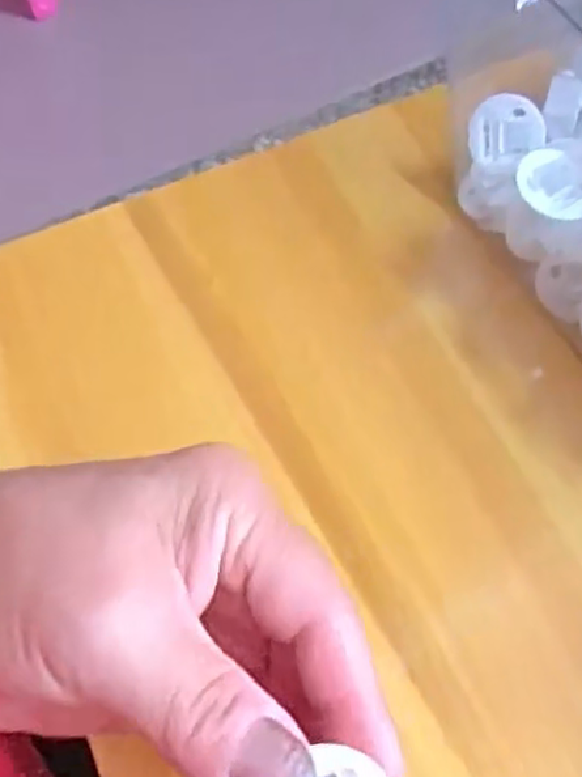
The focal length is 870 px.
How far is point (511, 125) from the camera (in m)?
0.364
